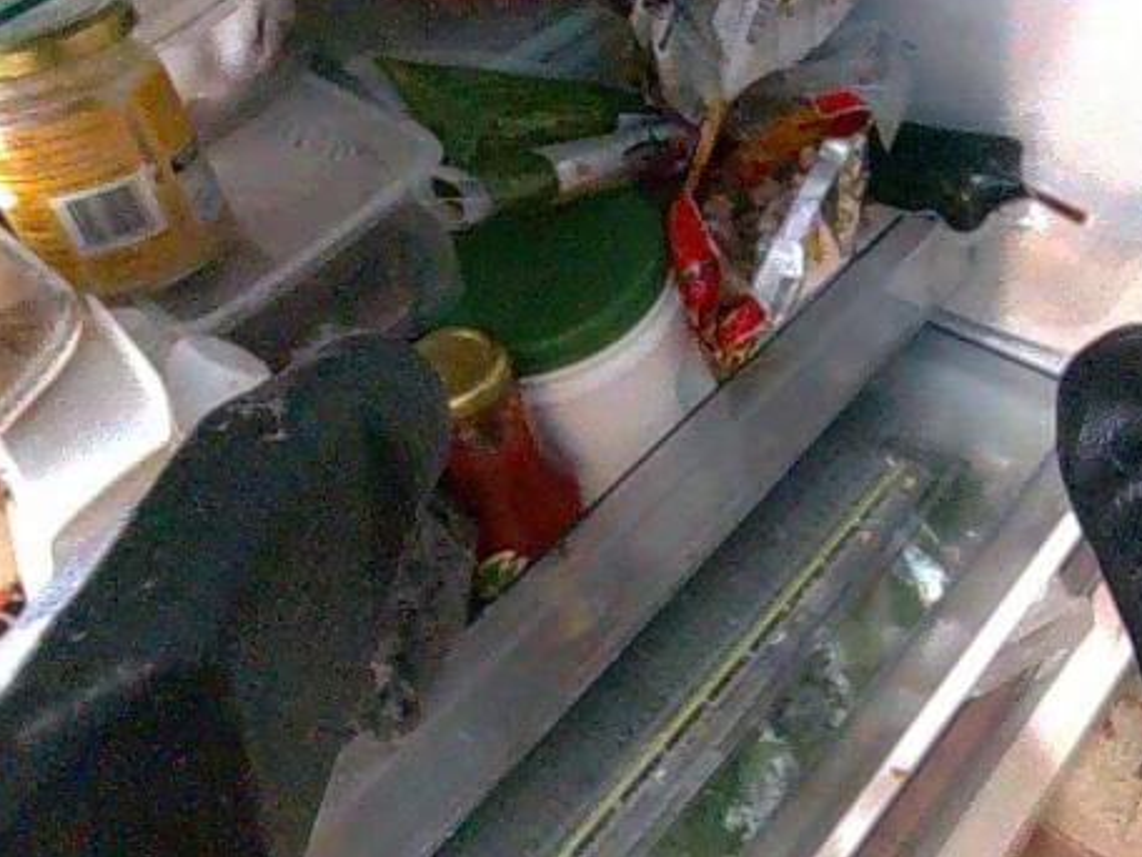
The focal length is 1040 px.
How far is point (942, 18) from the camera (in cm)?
44.9
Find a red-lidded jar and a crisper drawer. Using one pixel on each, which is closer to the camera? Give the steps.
Red-lidded jar: pixel (519, 492), depth ≈ 40.2 cm
Crisper drawer: pixel (755, 730), depth ≈ 46.9 cm
Compare the depths: 40.2 < 46.9
Answer: red-lidded jar
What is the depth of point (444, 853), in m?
0.448
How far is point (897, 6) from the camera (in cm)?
46.1
